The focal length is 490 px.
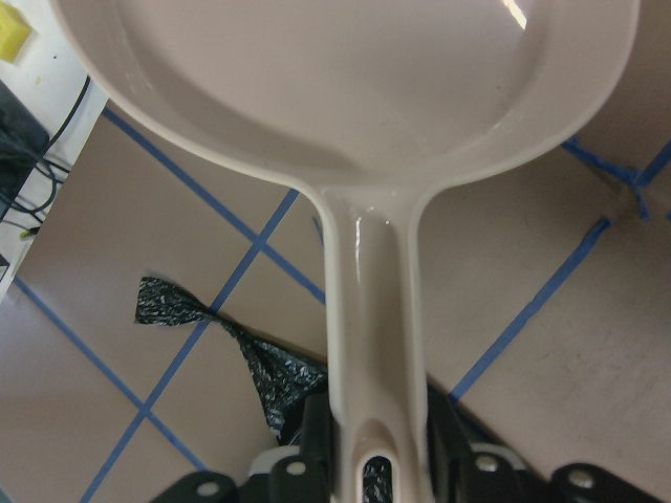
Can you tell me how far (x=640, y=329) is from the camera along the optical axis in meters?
0.395

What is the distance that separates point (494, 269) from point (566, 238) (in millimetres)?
64

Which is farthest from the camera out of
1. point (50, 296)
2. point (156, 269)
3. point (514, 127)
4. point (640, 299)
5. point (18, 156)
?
point (18, 156)

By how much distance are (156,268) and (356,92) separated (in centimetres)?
38.7

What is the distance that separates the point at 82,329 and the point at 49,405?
111mm

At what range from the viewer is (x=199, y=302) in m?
0.515

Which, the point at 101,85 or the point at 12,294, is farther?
the point at 12,294

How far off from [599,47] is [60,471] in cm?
68.6

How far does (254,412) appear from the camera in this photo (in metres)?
0.504

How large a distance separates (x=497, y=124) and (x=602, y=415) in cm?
31.9

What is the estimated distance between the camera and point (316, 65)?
0.211m

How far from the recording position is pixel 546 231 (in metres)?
0.411

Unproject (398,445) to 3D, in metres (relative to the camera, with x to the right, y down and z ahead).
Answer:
(0.017, 0.056, 0.140)

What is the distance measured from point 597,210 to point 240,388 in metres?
0.376

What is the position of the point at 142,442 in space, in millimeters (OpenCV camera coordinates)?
(-222, 214, 549)

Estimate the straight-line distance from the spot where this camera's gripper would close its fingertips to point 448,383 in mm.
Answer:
303

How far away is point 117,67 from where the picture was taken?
0.182 m

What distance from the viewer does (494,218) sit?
1.388 feet

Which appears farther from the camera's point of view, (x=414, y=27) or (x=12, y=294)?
(x=12, y=294)

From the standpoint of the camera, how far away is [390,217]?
0.157 meters

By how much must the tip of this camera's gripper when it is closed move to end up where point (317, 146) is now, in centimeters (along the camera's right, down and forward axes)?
(-2.2, -10.4, 4.9)

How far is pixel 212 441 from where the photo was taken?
0.522 metres

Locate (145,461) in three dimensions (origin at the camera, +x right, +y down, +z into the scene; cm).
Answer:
(-21.9, 23.6, 55.0)

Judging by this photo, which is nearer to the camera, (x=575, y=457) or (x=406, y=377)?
(x=406, y=377)

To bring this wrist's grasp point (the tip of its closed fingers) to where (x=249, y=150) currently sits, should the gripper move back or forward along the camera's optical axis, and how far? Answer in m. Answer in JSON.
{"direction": "forward", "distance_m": 0.038}

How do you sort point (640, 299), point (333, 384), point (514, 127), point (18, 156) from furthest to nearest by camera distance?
point (18, 156) → point (640, 299) → point (514, 127) → point (333, 384)

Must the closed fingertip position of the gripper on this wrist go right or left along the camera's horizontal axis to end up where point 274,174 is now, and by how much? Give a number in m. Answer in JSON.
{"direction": "left", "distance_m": 0.033}
